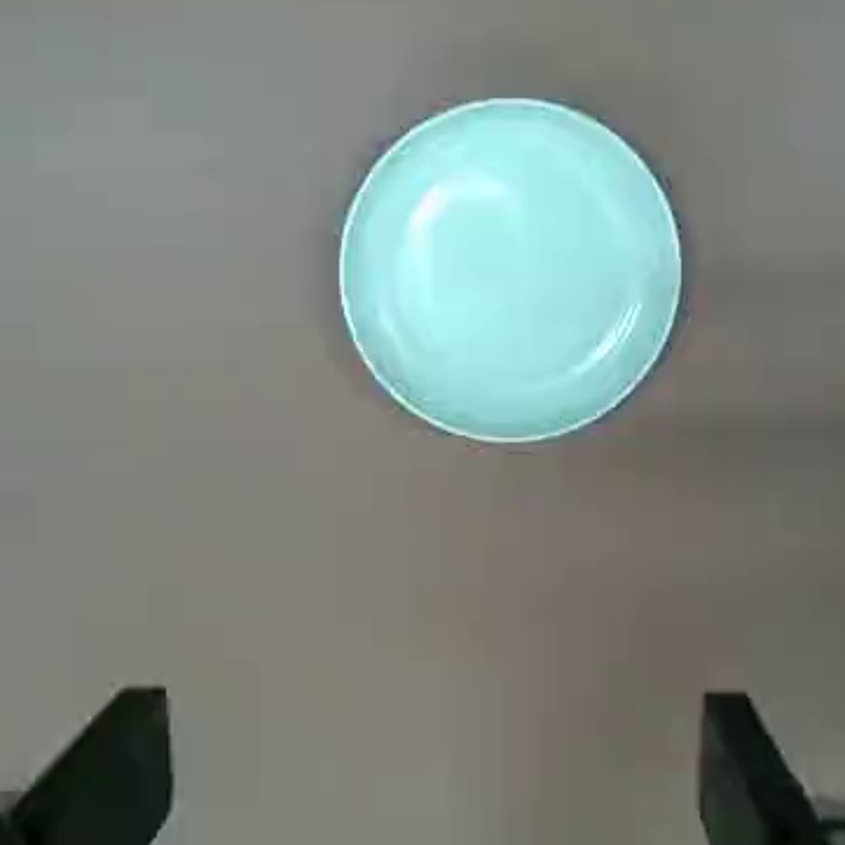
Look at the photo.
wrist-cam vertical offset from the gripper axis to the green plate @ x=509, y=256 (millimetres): 93 up
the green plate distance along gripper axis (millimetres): 404
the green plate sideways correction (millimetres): 14 to the right
